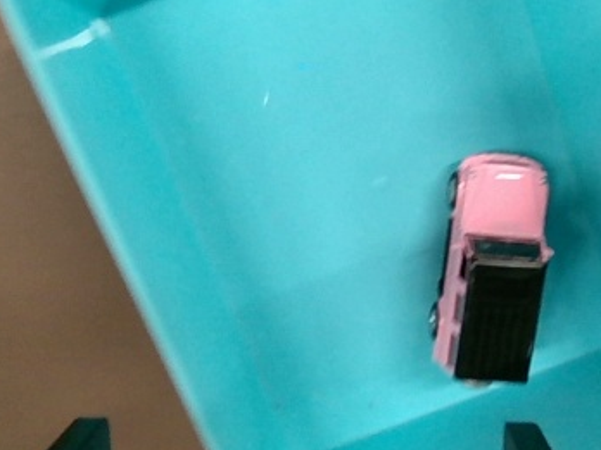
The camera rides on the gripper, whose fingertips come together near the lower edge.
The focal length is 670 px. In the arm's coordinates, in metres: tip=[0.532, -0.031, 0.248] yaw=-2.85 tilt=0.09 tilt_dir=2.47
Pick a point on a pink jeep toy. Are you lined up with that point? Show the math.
Pink jeep toy: pixel (498, 252)
Spot straight below the gripper: (315, 224)
Gap right in the image ≈ 0.095 m
Gap up in the image ≈ -0.008 m
Image right, in the arm's axes = (cos(yaw), sin(yaw)) = (cos(-2.85), sin(-2.85)) = (-0.958, -0.287)
Image up, in the arm's axes = (-sin(yaw), cos(yaw)) = (0.287, -0.958)
Move = gap right * image right + gap up * image up = 0.095 * (-0.958, -0.287) + (-0.008) * (0.287, -0.958) = (-0.093, -0.020) m
Target = tip + move = (0.532, -0.031) + (-0.093, -0.020) = (0.439, -0.051) m
Distance to move = sqrt((-0.093)^2 + (-0.020)^2) = 0.095 m
Lined up (within 0.02 m)? 0.095 >= 0.02, so no
